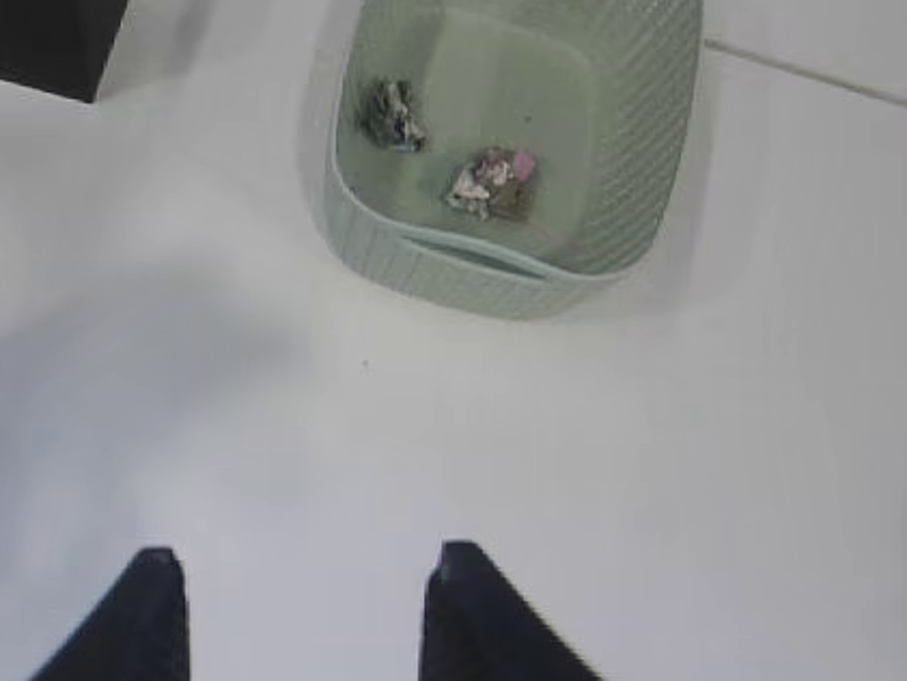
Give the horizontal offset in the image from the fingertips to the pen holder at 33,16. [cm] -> For the pen holder at 33,16: 11.6 centimetres left.
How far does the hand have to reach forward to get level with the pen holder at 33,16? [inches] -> About 16.2 inches along the axis.
